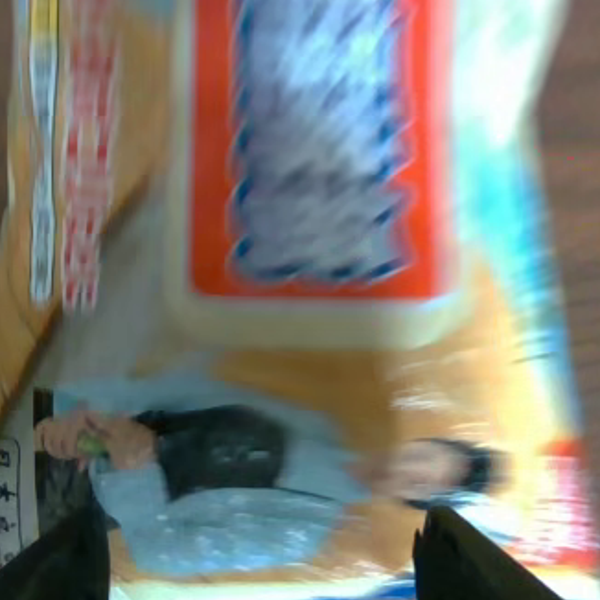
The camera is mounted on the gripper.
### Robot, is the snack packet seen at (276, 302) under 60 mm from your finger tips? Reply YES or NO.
YES

